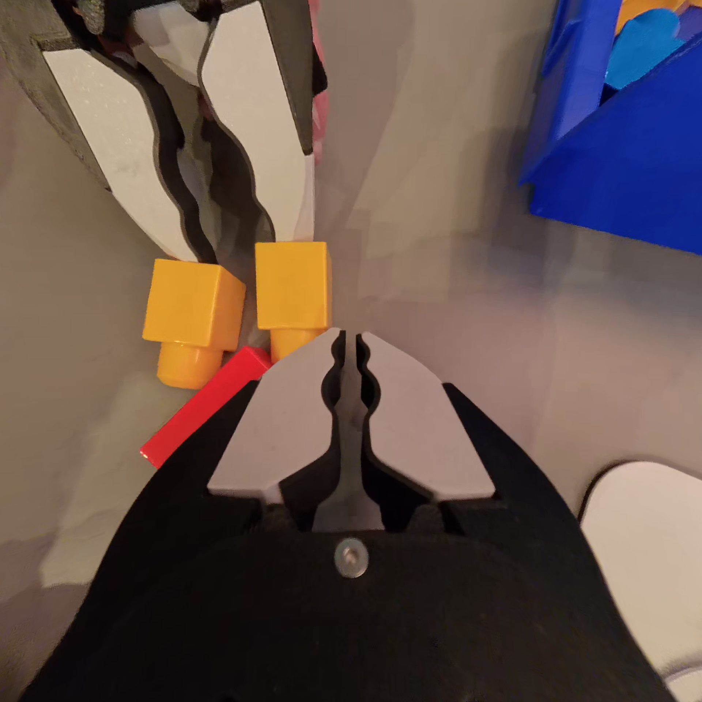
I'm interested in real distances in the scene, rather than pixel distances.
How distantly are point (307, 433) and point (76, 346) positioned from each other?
16.9 cm

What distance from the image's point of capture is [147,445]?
126mm

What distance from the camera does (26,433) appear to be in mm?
160

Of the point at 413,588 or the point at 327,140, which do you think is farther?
the point at 327,140

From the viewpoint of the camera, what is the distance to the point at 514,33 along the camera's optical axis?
7.11 inches

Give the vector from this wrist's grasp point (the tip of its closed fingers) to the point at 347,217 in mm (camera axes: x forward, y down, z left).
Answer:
(26, -70, 3)

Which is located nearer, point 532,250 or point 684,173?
point 684,173

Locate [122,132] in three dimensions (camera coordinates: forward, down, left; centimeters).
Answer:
(10.7, -8.0, 8.3)

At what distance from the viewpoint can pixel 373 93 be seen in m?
0.179

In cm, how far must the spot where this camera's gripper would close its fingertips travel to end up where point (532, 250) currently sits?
11.4

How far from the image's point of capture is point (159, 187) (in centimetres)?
11.8

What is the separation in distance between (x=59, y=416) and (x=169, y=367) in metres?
0.085

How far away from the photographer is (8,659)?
0.147 meters

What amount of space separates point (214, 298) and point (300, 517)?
11.4 cm

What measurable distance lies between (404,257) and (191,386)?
130 millimetres

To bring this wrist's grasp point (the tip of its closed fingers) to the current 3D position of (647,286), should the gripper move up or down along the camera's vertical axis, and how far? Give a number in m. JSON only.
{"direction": "up", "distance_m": 0.028}

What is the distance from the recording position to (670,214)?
0.139 meters

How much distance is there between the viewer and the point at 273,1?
89 millimetres

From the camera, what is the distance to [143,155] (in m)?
0.112

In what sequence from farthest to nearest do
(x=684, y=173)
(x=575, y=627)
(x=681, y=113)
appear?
(x=684, y=173)
(x=681, y=113)
(x=575, y=627)

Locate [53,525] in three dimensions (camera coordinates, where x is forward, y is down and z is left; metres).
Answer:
(0.154, 0.092, 0.156)

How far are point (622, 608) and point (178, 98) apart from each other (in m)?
0.365

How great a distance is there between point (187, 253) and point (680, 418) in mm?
257

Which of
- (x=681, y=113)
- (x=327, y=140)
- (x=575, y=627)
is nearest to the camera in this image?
(x=575, y=627)

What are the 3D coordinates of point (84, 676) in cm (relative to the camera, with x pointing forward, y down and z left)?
(3.8, 4.2, 3.5)

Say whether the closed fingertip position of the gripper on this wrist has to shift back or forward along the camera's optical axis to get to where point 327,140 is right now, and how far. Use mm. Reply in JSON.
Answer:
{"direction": "forward", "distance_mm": 32}
